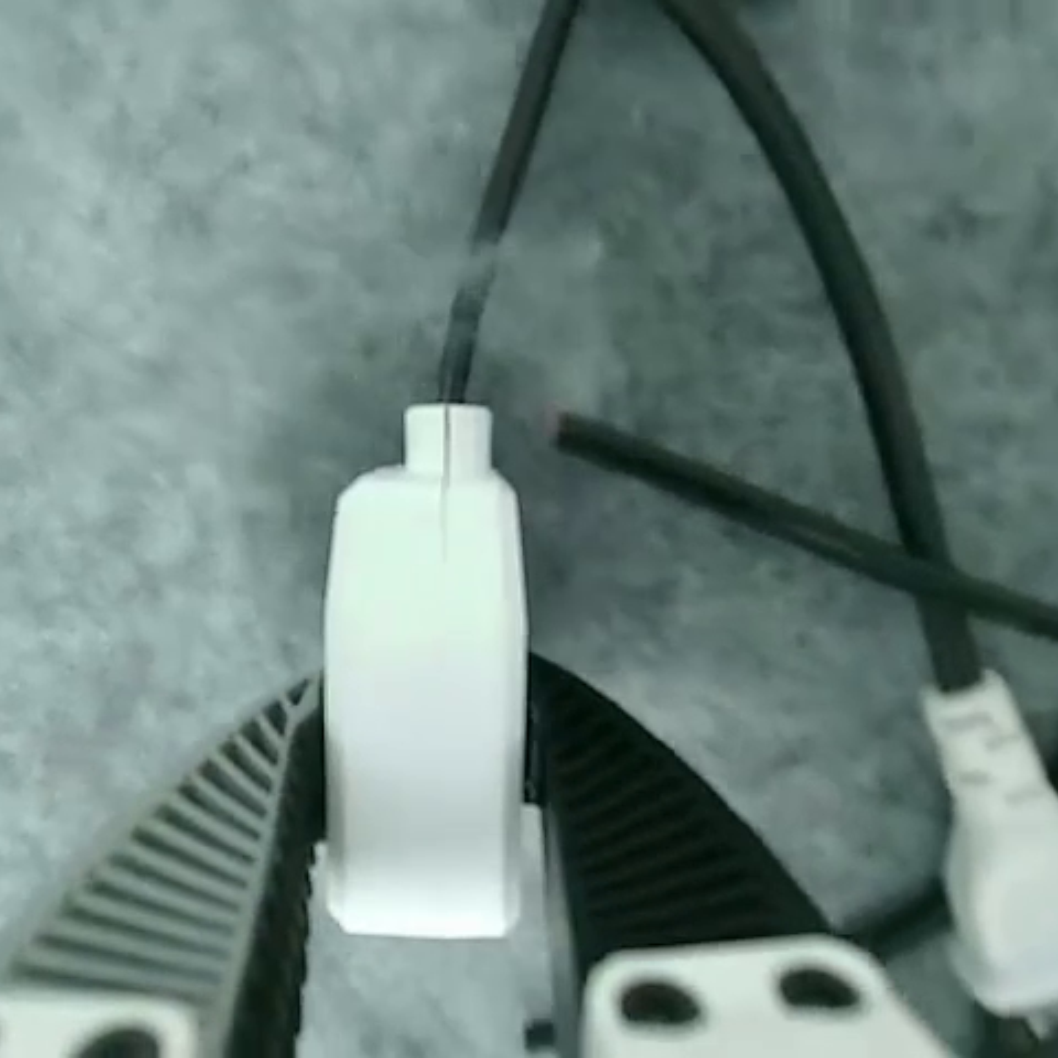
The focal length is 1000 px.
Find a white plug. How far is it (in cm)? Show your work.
Location: (424, 607)
Opposite edges: (425, 406), (425, 935)
Span in pixels = 935 - 406 = 529 px
Actual span ~ 5.6 cm
Distance = focal length * actual span / span in pixels = 1000 * 5.6 / 529 = 10.6 cm
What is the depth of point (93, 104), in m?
0.12
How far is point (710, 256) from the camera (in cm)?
11.8
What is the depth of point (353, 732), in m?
0.10
